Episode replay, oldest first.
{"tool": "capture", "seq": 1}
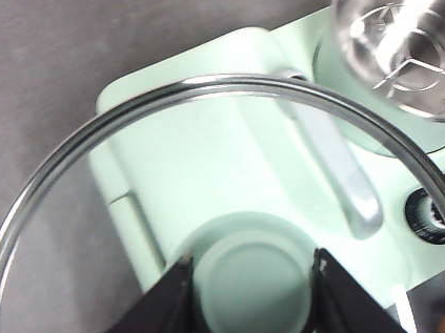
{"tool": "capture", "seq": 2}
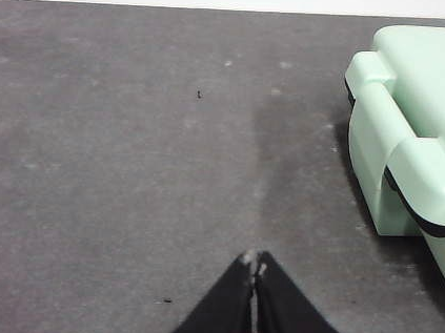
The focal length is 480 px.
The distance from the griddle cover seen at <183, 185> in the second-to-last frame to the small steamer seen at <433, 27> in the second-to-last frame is 0.258 m.
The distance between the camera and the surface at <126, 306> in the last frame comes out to 0.254 m.
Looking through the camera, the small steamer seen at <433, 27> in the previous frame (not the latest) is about 0.407 m away.
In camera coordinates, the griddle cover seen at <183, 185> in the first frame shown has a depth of 0.368 m.
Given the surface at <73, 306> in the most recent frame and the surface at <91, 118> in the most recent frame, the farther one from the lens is the surface at <91, 118> in the most recent frame.
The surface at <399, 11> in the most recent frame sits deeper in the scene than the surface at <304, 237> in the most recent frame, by 0.388 m.
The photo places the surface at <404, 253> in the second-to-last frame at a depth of 0.356 m.
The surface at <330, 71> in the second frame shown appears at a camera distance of 0.513 m.
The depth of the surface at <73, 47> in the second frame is 0.542 m.
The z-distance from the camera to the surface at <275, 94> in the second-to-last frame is 0.181 m.
